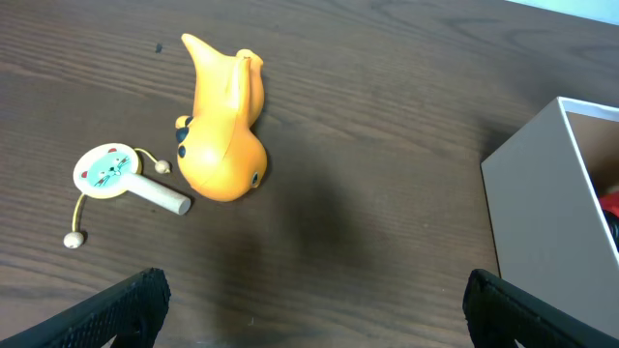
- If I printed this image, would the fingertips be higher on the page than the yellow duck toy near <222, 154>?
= no
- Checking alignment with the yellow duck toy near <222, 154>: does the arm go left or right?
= left
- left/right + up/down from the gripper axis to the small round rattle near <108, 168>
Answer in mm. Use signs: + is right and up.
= (-169, -38)
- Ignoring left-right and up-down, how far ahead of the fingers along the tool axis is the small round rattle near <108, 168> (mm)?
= 164
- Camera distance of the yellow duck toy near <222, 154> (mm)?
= 221
